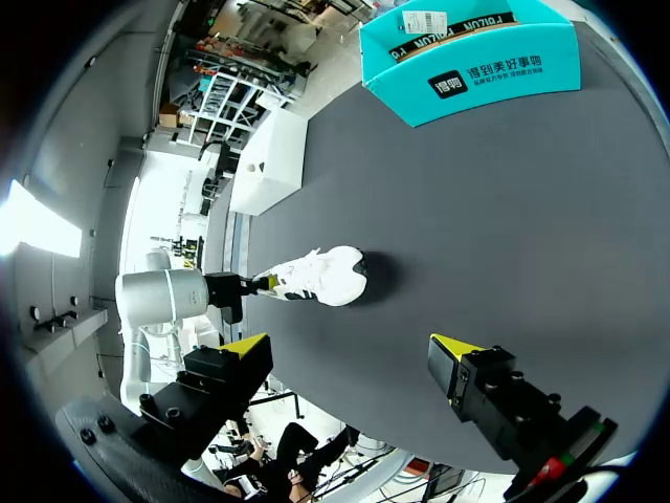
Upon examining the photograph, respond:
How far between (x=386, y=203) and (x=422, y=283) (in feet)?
0.579

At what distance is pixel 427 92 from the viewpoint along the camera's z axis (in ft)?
0.935

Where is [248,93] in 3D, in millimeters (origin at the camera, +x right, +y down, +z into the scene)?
(-1740, -2794, 2672)

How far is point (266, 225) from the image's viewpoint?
0.853m

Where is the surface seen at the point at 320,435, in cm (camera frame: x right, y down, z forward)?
(-30.8, 183.1, 170.9)

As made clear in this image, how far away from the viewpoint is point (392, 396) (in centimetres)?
37.8

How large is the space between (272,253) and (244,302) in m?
0.404

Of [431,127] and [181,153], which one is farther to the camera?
[181,153]

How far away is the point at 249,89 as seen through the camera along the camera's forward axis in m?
2.683

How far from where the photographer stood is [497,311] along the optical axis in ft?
0.880

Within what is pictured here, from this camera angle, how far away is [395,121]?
42.9cm

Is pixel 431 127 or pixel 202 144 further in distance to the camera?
pixel 202 144

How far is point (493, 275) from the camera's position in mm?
280

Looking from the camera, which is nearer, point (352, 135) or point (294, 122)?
point (352, 135)

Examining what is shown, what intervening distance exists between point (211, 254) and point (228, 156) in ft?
6.829

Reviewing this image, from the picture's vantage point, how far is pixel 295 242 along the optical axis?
26.44 inches

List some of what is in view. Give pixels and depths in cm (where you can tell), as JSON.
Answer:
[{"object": "shoe", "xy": [314, 279], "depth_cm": 39.0}, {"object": "shoebox", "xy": [472, 79]}]

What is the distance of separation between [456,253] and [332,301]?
0.226 meters
